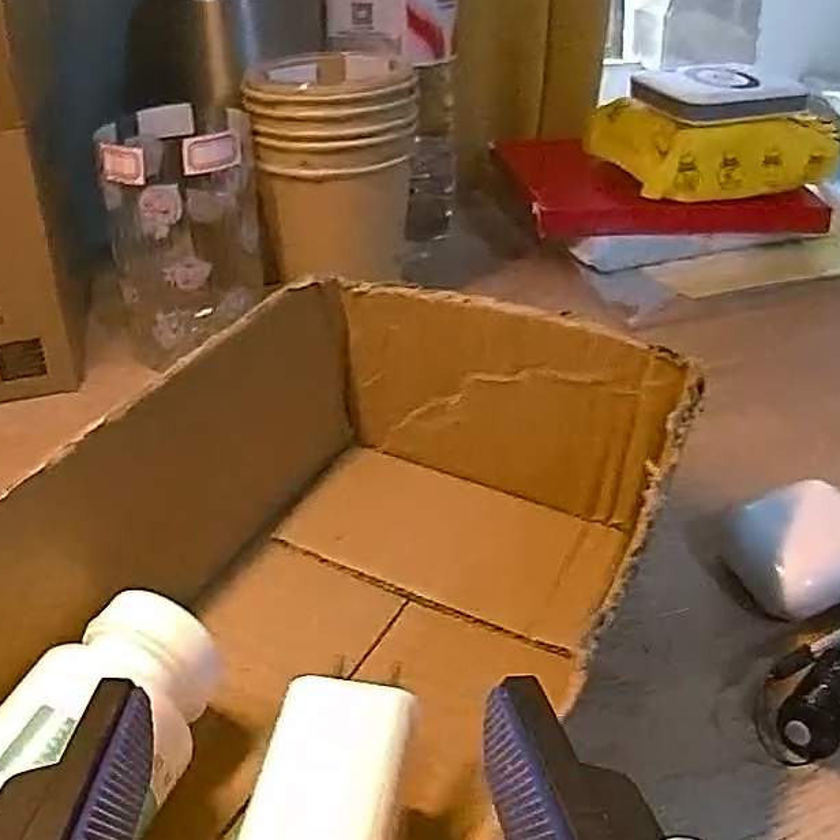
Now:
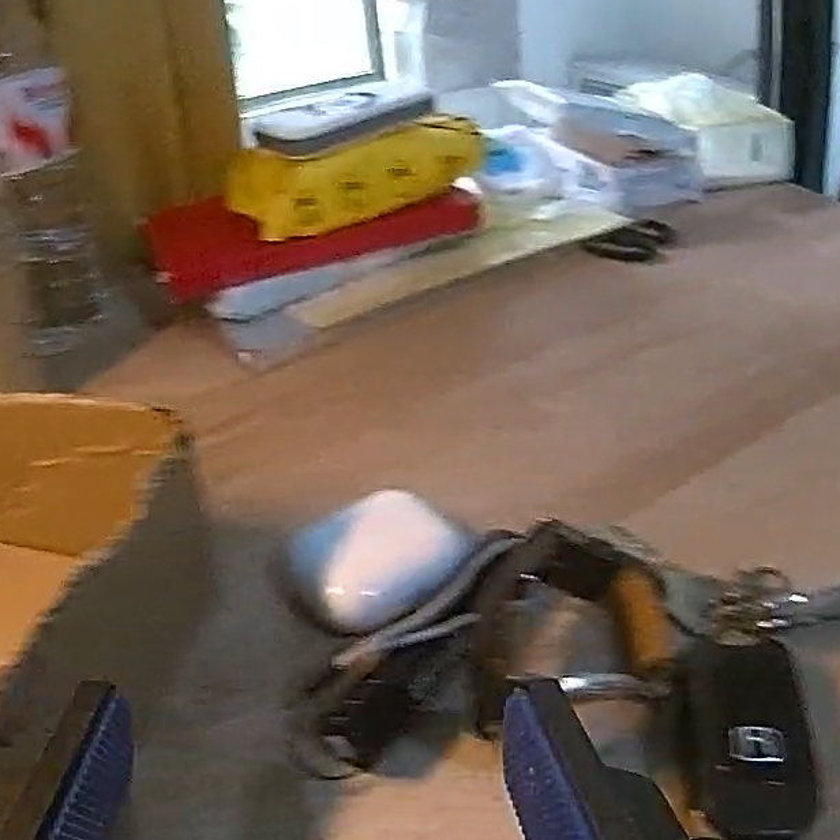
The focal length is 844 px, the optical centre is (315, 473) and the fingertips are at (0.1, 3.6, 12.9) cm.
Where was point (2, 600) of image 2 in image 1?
[404, 522]
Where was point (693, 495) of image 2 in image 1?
out of view
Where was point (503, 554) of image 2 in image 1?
out of view
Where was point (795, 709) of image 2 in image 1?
out of view
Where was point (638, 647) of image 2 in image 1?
out of view
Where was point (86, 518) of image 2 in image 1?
[514, 447]
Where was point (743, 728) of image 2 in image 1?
out of view
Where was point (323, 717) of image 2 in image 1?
[789, 702]
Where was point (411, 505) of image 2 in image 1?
[839, 499]
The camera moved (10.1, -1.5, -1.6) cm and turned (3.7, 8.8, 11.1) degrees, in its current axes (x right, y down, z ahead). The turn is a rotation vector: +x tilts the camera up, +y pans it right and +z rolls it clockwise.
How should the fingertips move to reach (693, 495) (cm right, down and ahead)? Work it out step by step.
Same point in image 1: out of view, so can't triangulate
Depth by eye ≈ 28.5 cm
Right of the camera ≈ 13.7 cm
Down from the camera ≈ 0.8 cm
From the fingertips = (right, down, depth) − fingertips = (13.7, 0.8, 28.5) − (0.1, 3.6, 12.9) = (13.6, -2.8, 15.6) cm
If I closed now, would that point be between the fingertips? no
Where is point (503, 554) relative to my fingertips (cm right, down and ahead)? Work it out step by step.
Same point in image 1: out of view, so can't triangulate
Depth by eye ≈ 24.8 cm
Right of the camera = (x − centre x) × depth ÷ focal length = (503 − 315) × 24.8 ÷ 844 = 5.5 cm
Down from the camera = (y − centre y) × depth ÷ focal length = (554 − 473) × 24.8 ÷ 844 = 2.4 cm
From the fingertips = (right, down, depth) − fingertips = (5.5, 2.4, 24.8) − (0.1, 3.6, 12.9) = (5.4, -1.2, 11.9) cm
If I closed now, would that point be between the fingertips? no
